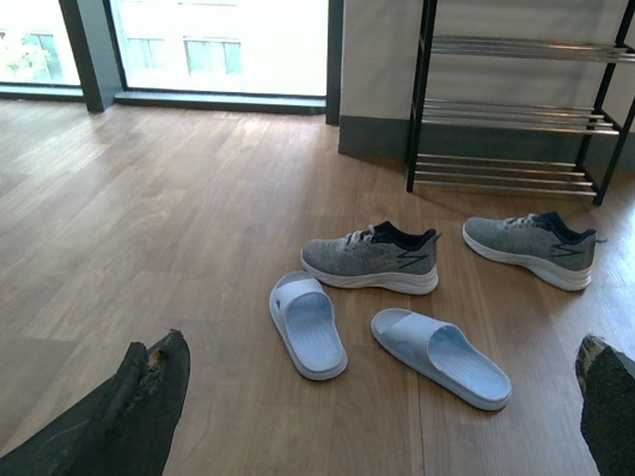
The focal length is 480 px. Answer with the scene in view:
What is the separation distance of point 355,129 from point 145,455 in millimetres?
1375

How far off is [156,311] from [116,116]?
4.120ft

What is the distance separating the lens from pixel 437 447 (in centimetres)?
62.3

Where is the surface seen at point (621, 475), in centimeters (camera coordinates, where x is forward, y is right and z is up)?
(8.2, 5.4, -4.3)

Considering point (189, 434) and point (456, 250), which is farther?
point (456, 250)

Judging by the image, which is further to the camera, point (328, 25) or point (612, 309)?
point (328, 25)

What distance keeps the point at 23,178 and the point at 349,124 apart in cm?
91.4

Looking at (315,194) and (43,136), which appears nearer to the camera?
(315,194)

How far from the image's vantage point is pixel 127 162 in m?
1.424

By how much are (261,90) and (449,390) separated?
1.598 metres

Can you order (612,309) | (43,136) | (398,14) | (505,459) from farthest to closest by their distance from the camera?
(43,136) > (398,14) > (612,309) > (505,459)

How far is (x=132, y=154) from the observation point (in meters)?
1.472

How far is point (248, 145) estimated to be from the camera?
1538mm

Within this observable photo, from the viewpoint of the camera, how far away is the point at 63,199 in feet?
3.970

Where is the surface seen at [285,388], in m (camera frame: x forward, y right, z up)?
(0.704, -0.048, -0.222)

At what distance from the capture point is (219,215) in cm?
112.7

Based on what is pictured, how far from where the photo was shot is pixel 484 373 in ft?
2.314

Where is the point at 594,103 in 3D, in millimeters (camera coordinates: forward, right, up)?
(1276, 760, 369)

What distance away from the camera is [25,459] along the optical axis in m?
0.065

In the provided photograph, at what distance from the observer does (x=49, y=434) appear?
68 millimetres

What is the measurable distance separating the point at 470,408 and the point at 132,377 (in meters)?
0.681

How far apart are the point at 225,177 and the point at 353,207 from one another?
15.23 inches

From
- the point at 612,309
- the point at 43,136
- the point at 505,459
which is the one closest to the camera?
the point at 505,459
